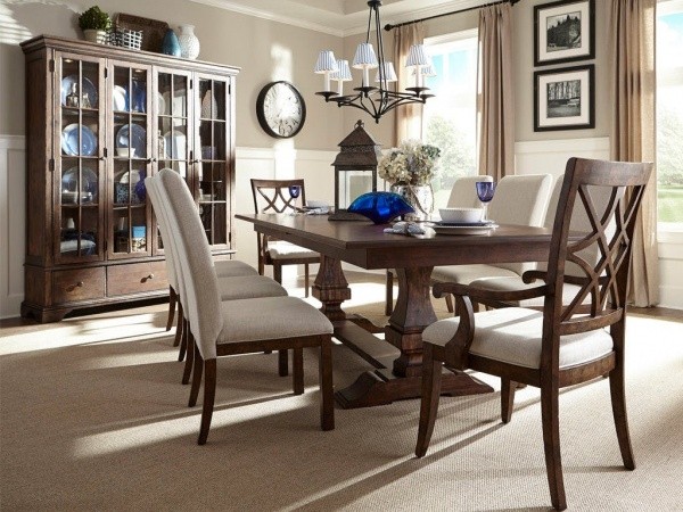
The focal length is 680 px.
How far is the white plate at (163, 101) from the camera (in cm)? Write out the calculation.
Endpoints: (158, 91), (160, 115)
Real size ~ 18.0 cm
Size in pixels = sqrt((160 - 158)**2 + (115 - 91)**2) = 24 px
Distance = focal length * real size / size in pixels = 680 * 18.0 / 24 = 510.0 cm
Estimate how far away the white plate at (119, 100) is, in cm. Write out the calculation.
Endpoints: (120, 85), (120, 111)
Real size ~ 18.8 cm
Size in pixels = 111 - 85 = 26 px
Distance = focal length * real size / size in pixels = 680 * 18.8 / 26 = 491.7 cm
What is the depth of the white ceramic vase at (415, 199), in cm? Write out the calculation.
Endpoints: (389, 190), (433, 191)
Real size ~ 19.8 cm
Size in pixels = sqrt((433 - 389)**2 + (191 - 190)**2) = 44 px
Distance = focal length * real size / size in pixels = 680 * 19.8 / 44 = 306.0 cm
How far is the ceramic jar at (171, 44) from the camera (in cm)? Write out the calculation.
Endpoints: (171, 28), (171, 55)
Real size ~ 21.1 cm
Size in pixels = 55 - 28 = 27 px
Distance = focal length * real size / size in pixels = 680 * 21.1 / 27 = 531.4 cm
